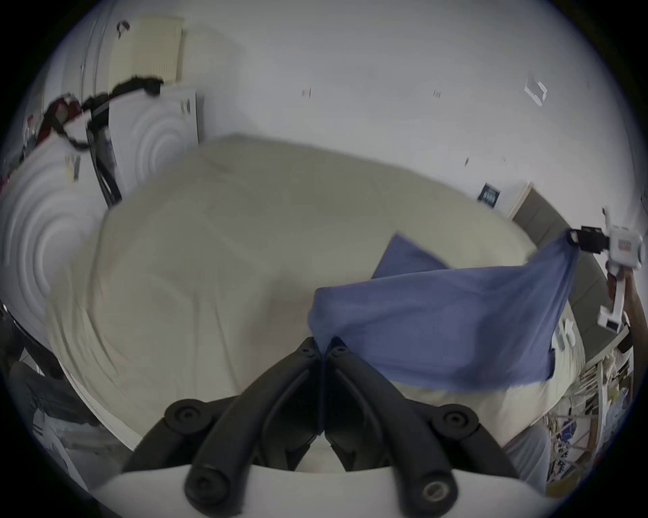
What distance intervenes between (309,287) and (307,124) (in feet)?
3.010

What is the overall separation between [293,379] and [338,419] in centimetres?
3.5

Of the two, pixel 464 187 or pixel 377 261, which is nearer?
pixel 377 261

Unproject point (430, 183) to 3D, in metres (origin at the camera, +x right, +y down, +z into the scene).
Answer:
(0.520, -0.379, 0.805)

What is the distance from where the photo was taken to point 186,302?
23.3 cm

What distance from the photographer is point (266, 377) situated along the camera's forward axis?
0.071m

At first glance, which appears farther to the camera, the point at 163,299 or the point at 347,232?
the point at 347,232

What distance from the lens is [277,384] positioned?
6.6 cm

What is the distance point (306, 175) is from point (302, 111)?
21.51 inches

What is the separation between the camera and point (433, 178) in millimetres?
942

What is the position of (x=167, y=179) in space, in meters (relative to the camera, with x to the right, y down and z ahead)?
(-0.493, -0.252, 0.432)

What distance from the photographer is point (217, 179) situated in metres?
0.461

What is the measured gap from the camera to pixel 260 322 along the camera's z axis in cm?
24.3

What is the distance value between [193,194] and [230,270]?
28.9cm

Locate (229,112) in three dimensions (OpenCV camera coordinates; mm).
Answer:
(-535, -827, 775)

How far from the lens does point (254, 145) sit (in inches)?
27.69

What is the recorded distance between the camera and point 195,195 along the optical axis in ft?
1.305

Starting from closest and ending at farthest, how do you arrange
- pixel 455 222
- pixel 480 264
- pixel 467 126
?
pixel 480 264 < pixel 455 222 < pixel 467 126

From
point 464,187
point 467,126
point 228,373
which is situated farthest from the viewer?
point 464,187

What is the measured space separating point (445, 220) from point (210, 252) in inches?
26.39

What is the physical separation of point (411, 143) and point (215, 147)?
0.956 m

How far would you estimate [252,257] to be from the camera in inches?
12.23

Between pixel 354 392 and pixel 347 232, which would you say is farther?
pixel 347 232
